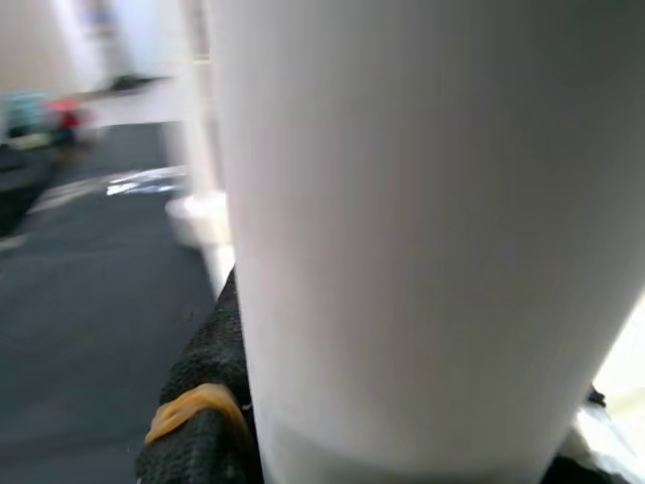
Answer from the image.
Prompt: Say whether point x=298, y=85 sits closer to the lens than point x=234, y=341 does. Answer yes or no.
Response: Yes.

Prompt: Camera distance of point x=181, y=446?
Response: 6.1 cm.

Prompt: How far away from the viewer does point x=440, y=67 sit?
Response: 4.1 cm.

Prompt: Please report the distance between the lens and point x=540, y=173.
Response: 4.5 cm.

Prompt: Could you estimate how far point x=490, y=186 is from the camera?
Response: 4.5 cm.

